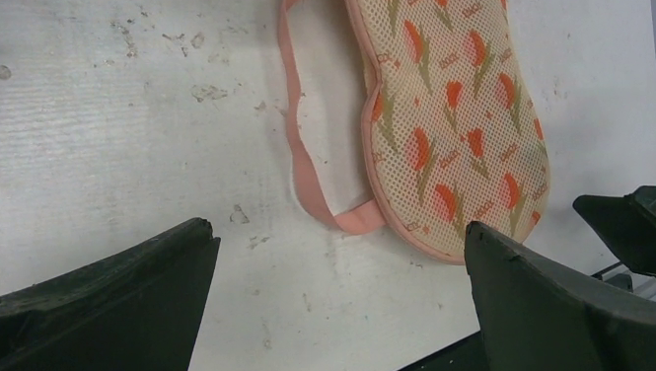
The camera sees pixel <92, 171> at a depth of 239 mm.
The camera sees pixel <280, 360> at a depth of 293 mm.
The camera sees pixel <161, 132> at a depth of 257 mm.
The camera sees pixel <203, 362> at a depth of 268 mm.
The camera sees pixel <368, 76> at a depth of 299 mm.
